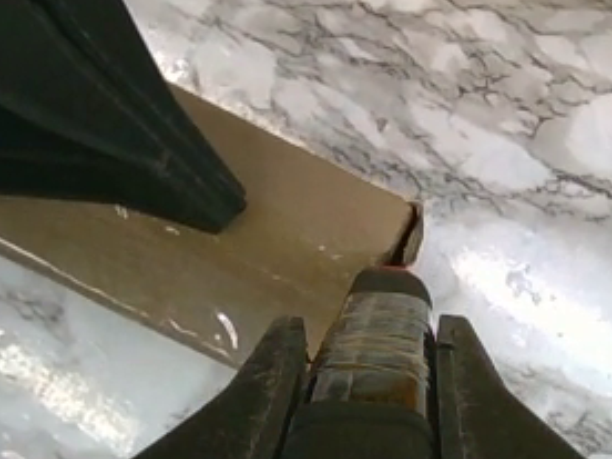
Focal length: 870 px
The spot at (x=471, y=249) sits 41.6 centimetres from the camera.
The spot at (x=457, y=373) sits 11.6 centimetres from the camera.
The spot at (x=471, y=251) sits 41.6 centimetres from the camera.
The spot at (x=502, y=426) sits 9.6 centimetres from the camera.
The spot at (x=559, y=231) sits 41.5 centimetres from the camera.
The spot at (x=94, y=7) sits 17.9 centimetres from the camera.
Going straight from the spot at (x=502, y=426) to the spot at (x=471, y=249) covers 32.6 centimetres.
